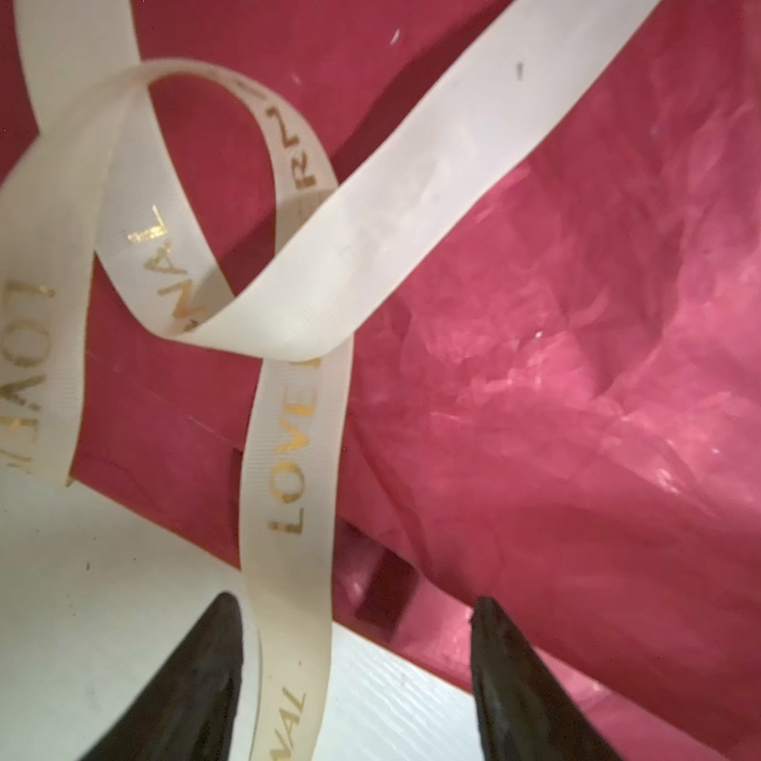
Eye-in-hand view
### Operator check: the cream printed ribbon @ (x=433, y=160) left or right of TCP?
right

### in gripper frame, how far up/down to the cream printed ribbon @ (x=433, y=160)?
up by 86 millimetres

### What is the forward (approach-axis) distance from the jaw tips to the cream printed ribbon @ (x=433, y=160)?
around 32 millimetres

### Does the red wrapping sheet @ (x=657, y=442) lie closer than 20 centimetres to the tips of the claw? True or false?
true

